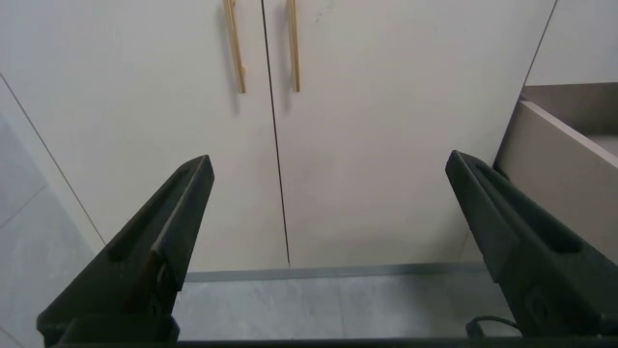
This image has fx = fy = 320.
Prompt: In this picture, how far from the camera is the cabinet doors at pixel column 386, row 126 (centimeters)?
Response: approx. 54.0 centimeters

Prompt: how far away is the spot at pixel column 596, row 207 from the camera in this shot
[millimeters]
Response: approx. 395 millimeters

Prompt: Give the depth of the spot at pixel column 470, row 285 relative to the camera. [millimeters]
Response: approx. 823 millimeters

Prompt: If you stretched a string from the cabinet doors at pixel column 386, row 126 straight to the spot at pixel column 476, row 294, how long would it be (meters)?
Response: approx. 0.561 meters

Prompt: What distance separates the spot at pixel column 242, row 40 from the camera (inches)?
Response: approx. 17.9 inches

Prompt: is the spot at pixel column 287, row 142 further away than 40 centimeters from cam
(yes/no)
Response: yes

